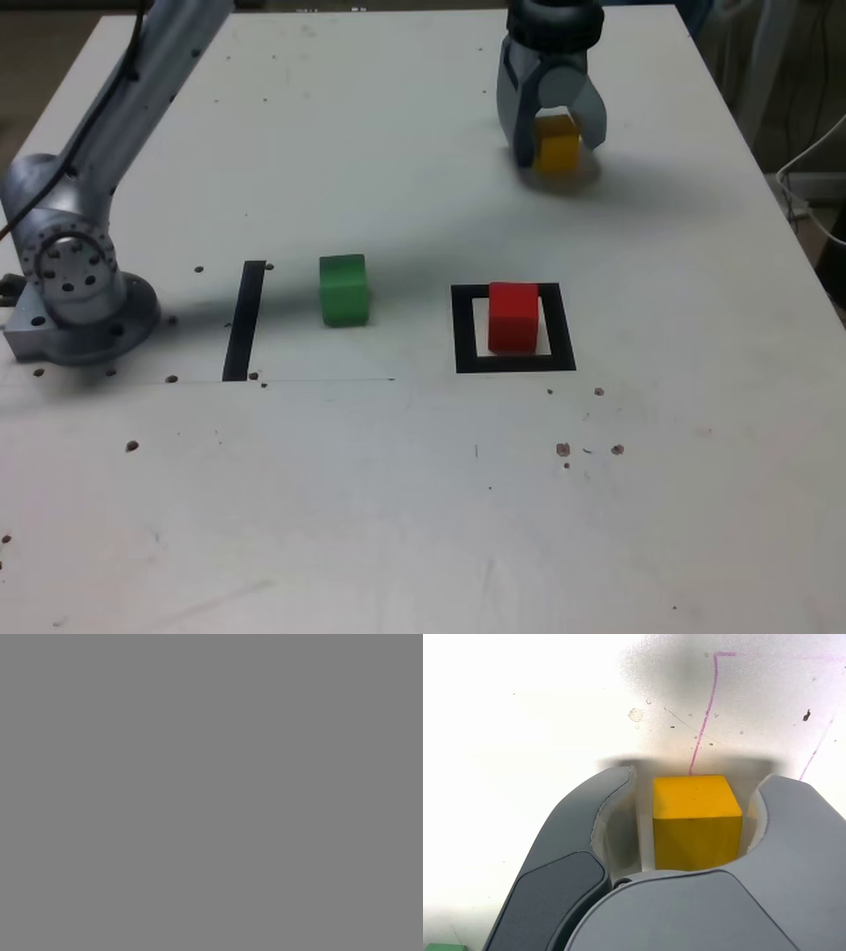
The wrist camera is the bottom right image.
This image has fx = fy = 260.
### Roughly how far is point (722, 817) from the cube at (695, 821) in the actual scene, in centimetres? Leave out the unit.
1.2

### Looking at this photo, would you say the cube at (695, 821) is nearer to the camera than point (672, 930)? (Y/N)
N.

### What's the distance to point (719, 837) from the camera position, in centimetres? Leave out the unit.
11.7

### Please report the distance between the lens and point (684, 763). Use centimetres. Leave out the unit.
14.5

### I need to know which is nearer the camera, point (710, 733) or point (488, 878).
point (710, 733)

